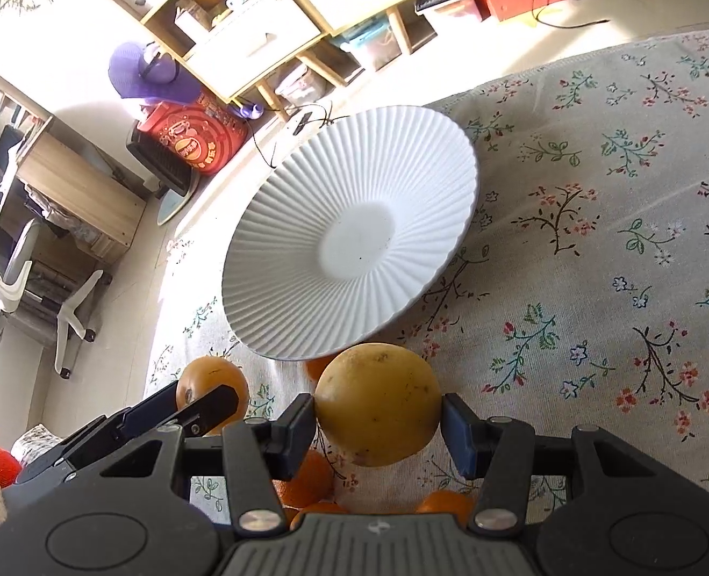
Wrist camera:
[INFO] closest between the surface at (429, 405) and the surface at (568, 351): The surface at (429, 405).
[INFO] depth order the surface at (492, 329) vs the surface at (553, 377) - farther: The surface at (492, 329).
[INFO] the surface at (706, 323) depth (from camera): 14 centimeters.
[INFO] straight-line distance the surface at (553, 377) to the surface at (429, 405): 8 centimeters.
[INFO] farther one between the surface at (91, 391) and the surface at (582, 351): The surface at (91, 391).
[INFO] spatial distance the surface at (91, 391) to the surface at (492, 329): 162 centimeters.
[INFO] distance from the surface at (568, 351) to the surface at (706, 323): 8 centimeters.
